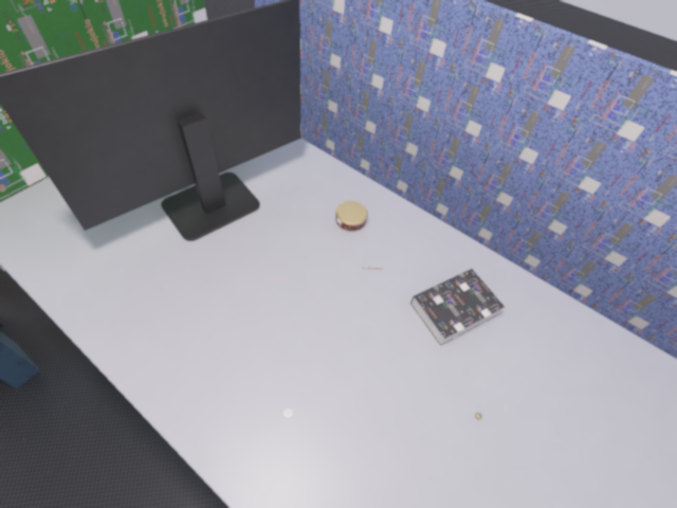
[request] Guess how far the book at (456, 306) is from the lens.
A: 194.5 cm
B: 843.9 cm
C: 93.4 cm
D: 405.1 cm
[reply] C: 93.4 cm
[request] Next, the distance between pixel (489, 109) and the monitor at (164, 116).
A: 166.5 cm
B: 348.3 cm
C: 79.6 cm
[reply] C: 79.6 cm
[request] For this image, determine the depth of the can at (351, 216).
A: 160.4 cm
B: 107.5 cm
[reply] B: 107.5 cm
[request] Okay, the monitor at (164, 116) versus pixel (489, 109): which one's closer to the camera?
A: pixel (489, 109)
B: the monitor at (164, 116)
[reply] B: the monitor at (164, 116)
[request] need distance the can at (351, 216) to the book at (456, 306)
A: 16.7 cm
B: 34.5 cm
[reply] B: 34.5 cm
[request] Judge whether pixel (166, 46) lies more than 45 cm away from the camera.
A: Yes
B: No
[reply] A: Yes
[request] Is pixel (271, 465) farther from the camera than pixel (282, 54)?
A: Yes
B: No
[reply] B: No
